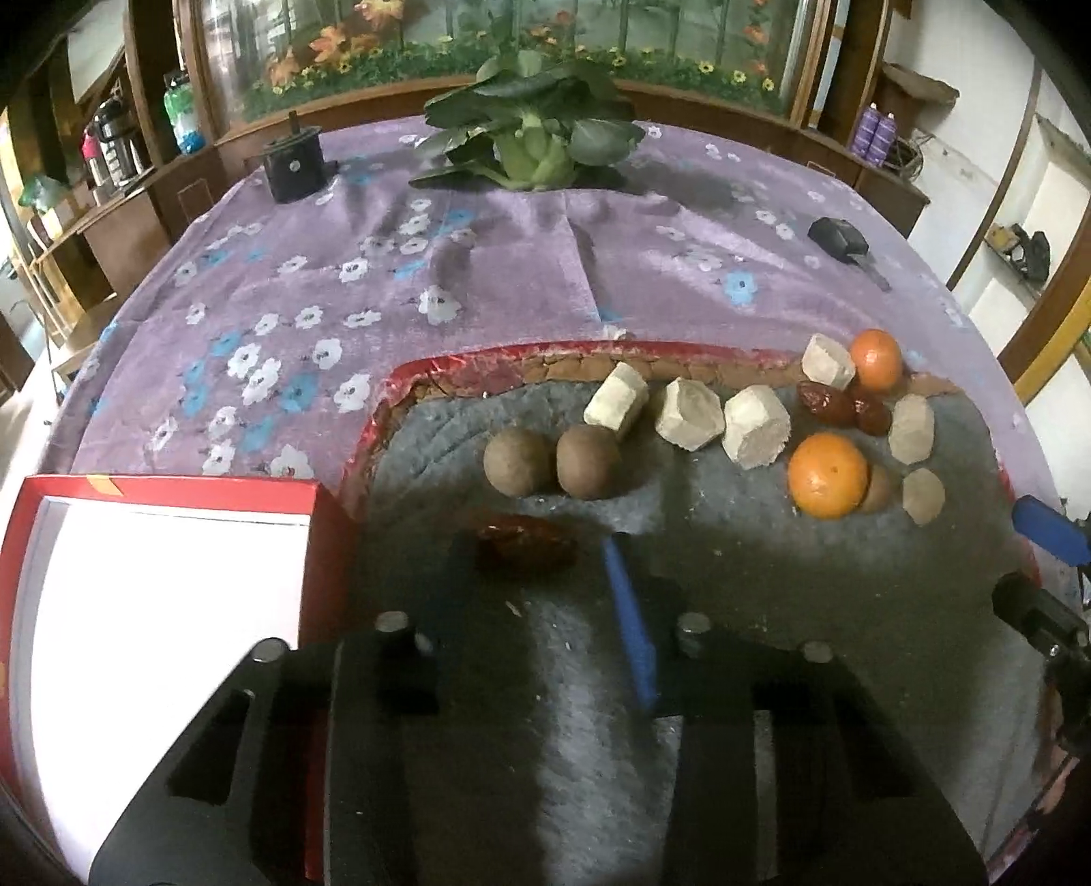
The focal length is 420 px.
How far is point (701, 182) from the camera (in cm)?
33.0
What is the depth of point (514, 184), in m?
0.269
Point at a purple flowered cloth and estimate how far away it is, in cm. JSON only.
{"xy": [251, 352], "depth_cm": 18.6}
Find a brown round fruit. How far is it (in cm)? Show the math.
Location: (588, 456)
Opposite edges: (588, 425), (588, 499)
Size in pixels = 499 - 425 = 74 px
Real size: about 2.4 cm
Distance = focal length * real size / size in pixels = 420 * 2.4 / 74 = 13.6 cm
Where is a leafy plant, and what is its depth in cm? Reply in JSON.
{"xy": [532, 121], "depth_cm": 23.2}
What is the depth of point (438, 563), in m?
0.129
